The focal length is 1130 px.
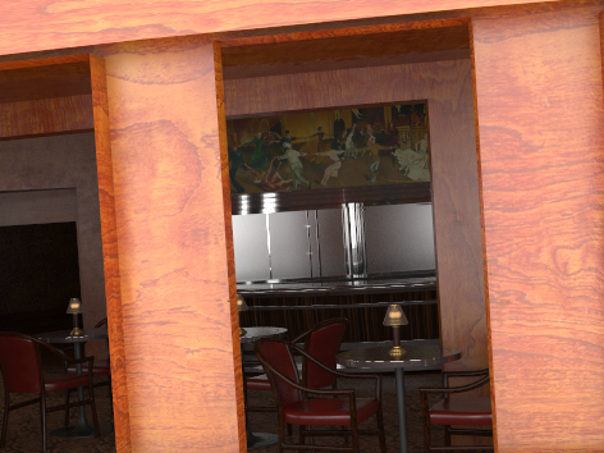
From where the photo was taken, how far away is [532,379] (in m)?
3.84

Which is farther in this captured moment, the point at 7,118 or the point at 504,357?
the point at 7,118

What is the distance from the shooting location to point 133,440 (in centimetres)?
397

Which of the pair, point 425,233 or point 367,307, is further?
point 425,233

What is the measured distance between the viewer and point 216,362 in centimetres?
393

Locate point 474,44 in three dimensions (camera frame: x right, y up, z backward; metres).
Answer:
(0.57, 0.60, -3.84)

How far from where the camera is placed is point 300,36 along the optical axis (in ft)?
12.5

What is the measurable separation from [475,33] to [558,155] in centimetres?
49

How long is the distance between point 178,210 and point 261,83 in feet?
8.43

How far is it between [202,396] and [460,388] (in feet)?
6.42

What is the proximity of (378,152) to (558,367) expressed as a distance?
476 inches

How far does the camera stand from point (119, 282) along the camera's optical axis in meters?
3.96

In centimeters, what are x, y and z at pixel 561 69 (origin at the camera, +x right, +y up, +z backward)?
(85, 51, -383)

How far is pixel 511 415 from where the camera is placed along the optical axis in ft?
12.6

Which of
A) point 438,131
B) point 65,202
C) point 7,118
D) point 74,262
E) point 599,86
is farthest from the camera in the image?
point 74,262

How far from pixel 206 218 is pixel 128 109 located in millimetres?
473

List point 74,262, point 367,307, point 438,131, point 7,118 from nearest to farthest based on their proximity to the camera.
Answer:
point 438,131, point 7,118, point 367,307, point 74,262

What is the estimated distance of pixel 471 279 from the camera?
20.7 ft

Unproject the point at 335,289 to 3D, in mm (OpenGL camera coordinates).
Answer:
(375, -712, -12803)

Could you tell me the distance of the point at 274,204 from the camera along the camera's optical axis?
1567cm

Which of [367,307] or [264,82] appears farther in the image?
[367,307]

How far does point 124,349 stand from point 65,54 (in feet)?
3.51

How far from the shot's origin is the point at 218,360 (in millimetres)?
3929
